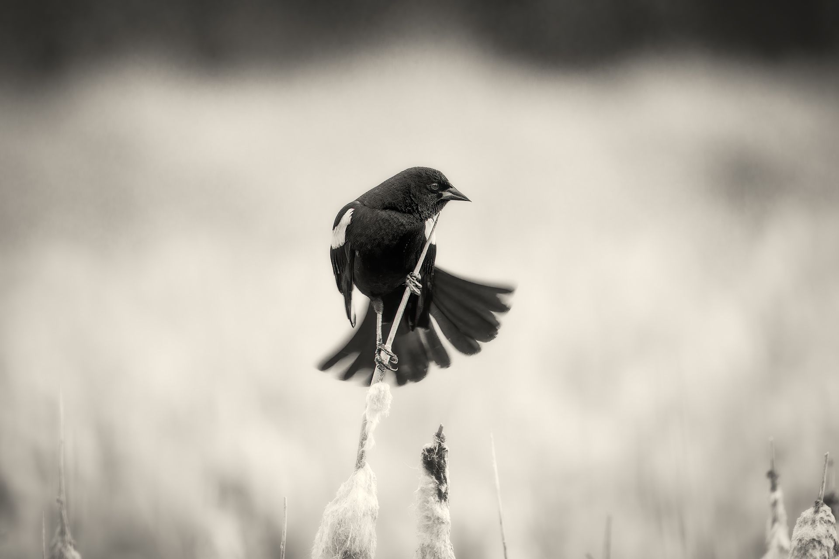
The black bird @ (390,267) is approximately 6.7 inches in width.
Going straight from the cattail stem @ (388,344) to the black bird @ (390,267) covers 2.8 inches.
